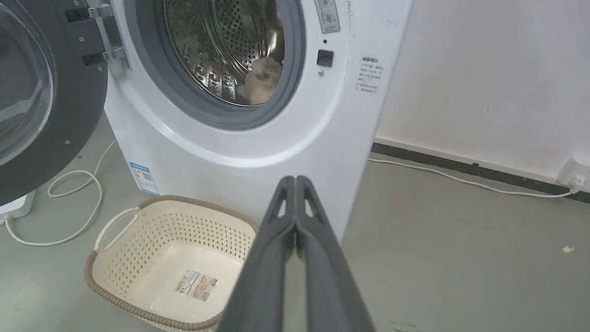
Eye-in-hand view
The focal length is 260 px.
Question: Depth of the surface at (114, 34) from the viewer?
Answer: 46.4 cm

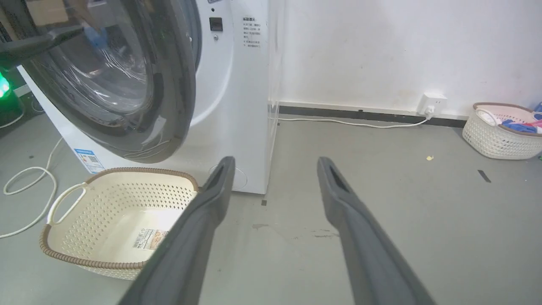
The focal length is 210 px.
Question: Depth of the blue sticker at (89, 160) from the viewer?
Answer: 64.0 cm

